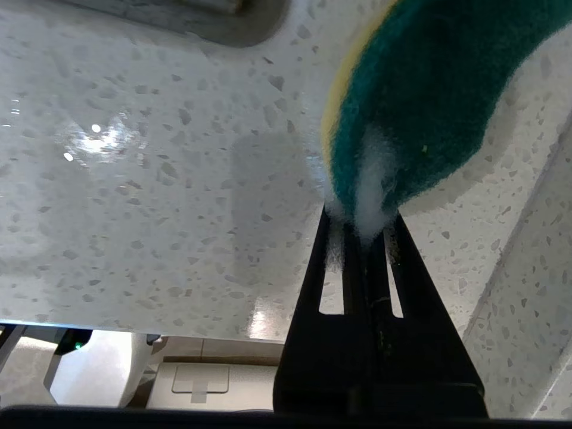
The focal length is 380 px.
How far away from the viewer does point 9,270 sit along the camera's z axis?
0.132 m

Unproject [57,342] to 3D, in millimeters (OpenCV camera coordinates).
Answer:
(-539, 305, 957)

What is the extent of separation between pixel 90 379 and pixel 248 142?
1050 mm

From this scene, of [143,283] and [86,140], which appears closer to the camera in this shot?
[86,140]

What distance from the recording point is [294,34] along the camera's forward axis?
0.355ft

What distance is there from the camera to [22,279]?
13.3 cm

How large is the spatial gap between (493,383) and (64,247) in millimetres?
162

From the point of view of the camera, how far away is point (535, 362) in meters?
0.124

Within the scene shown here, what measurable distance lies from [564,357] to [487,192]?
0.195 ft

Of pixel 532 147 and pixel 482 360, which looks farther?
pixel 482 360

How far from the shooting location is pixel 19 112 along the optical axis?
0.112 m

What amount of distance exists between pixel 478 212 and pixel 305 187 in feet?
0.215

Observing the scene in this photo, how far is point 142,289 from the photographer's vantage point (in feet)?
0.456

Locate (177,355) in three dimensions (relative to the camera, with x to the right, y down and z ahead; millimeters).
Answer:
(-327, 431, 1203)

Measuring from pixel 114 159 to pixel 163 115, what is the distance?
2.0cm

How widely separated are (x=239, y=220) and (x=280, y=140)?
3.1cm

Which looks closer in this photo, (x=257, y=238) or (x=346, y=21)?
(x=346, y=21)

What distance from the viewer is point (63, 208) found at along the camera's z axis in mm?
124

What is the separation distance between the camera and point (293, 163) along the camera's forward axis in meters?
0.124

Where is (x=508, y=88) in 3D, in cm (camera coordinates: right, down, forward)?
(7.2, -4.1, 11.7)

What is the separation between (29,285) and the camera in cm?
13.4
